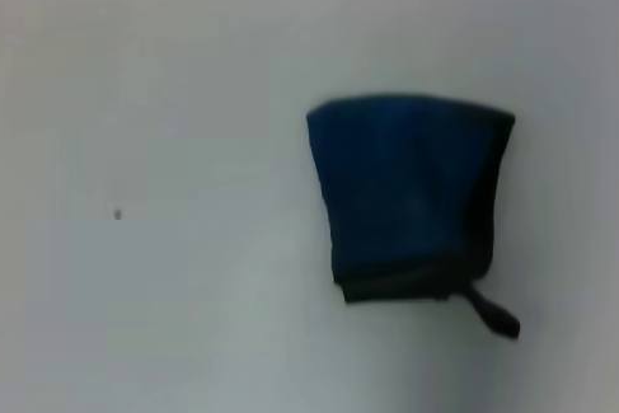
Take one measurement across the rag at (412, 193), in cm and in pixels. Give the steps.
True span ≈ 11.5 cm
Edge pixels: (409, 95), (416, 299)
Span in pixels = √((416 - 409)² + (299 - 95)²) = 204 px
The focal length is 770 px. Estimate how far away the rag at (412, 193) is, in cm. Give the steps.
Depth = focal length · true span / span in pixels = 770 · 11.5 / 204 = 43.4 cm
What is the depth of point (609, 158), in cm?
43.1
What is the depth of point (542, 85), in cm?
43.1
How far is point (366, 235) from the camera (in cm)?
43.6
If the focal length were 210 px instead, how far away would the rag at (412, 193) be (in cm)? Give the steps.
Depth = focal length · true span / span in pixels = 210 · 11.5 / 204 = 11.8 cm
